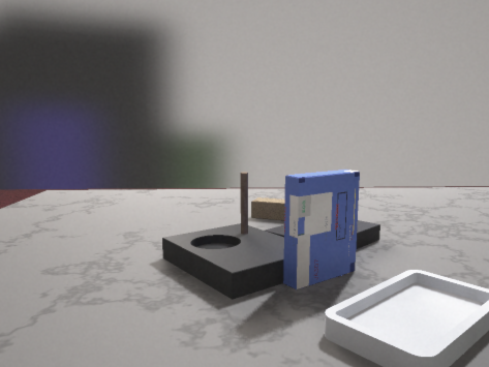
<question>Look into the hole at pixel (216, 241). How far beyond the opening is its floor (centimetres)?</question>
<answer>0.8 centimetres</answer>
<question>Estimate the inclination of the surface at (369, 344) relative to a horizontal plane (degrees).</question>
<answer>90 degrees</answer>
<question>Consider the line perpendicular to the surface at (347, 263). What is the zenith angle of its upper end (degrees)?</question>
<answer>90 degrees</answer>
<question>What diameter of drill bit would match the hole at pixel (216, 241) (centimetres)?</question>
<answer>4.3 centimetres</answer>
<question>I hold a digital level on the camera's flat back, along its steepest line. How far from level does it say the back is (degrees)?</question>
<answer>81 degrees</answer>
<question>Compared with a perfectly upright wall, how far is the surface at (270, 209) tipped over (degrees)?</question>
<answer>0 degrees</answer>
